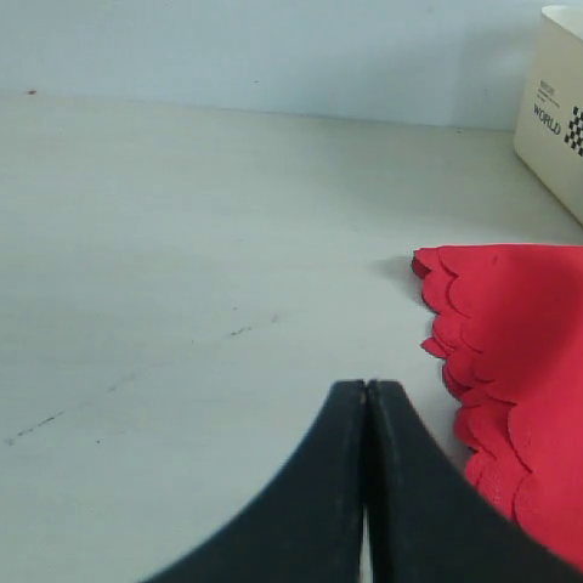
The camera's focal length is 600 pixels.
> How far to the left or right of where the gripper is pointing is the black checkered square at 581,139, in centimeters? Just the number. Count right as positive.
+18
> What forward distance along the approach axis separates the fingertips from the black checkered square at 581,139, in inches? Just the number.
16
